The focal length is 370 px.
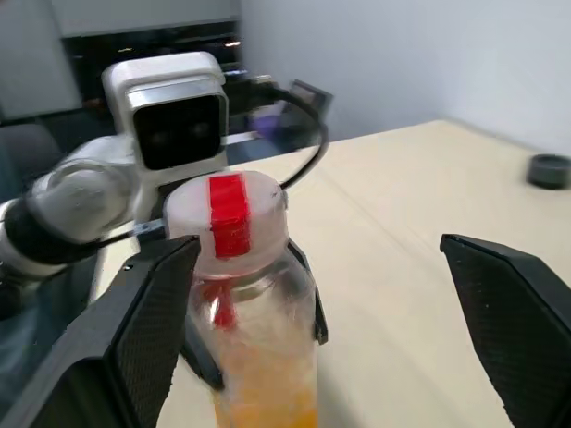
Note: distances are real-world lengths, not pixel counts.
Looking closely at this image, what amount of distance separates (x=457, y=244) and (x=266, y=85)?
126mm

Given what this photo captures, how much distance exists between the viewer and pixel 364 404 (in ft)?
0.92

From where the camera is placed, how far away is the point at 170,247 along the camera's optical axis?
88mm

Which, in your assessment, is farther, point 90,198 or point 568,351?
point 90,198

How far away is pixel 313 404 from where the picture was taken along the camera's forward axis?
0.560 feet

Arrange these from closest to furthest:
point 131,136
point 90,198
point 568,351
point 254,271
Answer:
point 568,351
point 254,271
point 131,136
point 90,198

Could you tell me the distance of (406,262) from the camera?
0.42 meters

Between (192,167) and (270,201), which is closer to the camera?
(270,201)

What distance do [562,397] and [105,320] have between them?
0.08 m

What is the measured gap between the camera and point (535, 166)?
0.53 metres

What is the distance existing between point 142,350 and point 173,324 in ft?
0.05

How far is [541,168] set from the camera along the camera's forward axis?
521 millimetres

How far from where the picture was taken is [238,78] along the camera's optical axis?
0.572 feet

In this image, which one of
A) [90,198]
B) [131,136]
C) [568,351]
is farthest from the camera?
[90,198]

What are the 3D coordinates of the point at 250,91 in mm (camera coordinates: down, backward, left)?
(-61, -179, 17)

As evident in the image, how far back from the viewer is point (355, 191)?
0.57m

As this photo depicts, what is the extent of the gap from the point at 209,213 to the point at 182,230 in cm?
1.1

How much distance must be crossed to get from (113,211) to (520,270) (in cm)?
24.0

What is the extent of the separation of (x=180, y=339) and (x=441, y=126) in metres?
0.83

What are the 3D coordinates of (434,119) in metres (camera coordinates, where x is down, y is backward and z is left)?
(-0.219, -0.837, -0.346)

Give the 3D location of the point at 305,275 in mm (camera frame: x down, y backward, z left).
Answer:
(23, -138, -8)

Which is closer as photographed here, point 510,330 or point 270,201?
point 510,330

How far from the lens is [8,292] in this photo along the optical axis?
26.2 centimetres
